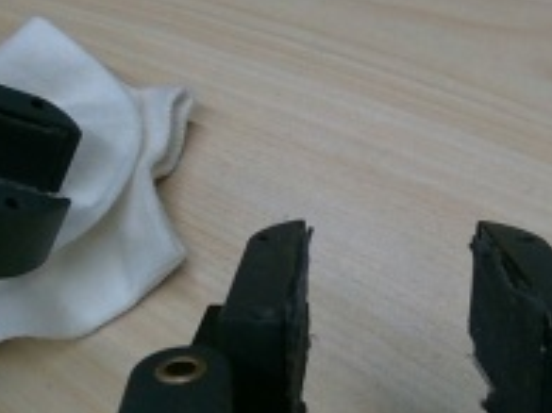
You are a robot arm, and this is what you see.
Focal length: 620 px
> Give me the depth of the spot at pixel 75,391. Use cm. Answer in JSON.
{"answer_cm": 14.9}
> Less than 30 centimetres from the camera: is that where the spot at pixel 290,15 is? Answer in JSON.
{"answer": true}
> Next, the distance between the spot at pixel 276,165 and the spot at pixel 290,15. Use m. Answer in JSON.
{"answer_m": 0.067}
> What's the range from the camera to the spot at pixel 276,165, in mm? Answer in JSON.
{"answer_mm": 176}
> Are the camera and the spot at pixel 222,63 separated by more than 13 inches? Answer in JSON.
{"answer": false}
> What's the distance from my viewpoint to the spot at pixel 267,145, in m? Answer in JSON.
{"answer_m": 0.181}
